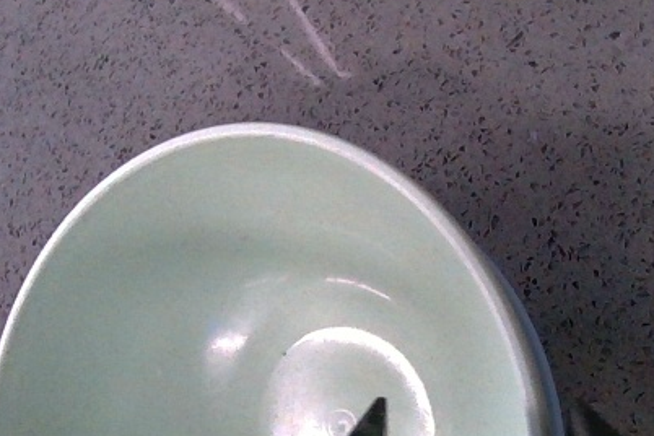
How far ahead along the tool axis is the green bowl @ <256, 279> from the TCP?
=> About 7.3 cm along the axis.
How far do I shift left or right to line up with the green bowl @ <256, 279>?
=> From here, 4.9 cm to the left.
